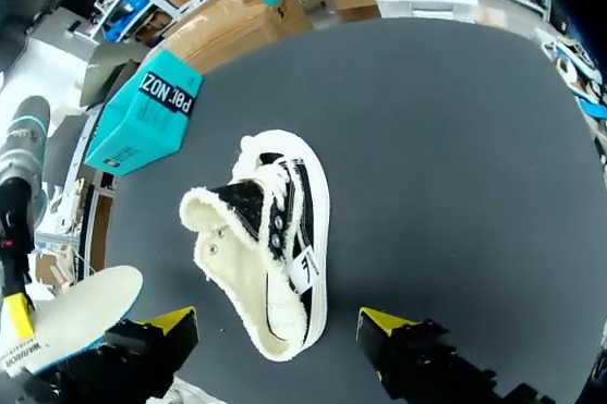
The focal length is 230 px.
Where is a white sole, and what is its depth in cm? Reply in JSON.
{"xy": [282, 142], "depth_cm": 24.9}
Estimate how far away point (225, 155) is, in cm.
36.3
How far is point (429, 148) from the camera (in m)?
0.207
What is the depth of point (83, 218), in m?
0.955
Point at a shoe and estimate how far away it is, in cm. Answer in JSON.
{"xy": [263, 223], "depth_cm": 17.9}
